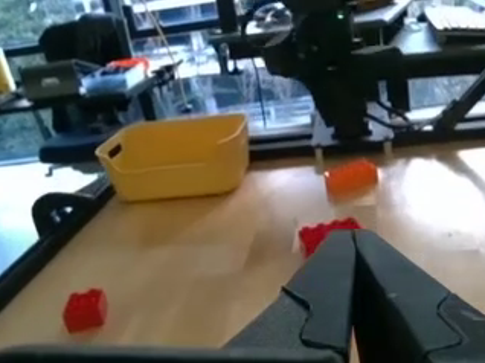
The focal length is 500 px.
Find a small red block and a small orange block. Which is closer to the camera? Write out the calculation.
Small red block: at (86, 307), depth ≈ 45.4 cm
Small orange block: at (351, 177), depth ≈ 65.6 cm
Comparison: 45.4 < 65.6
Closer to the camera: small red block
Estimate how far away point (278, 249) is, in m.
0.54
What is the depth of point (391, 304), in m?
0.07
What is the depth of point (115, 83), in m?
2.12
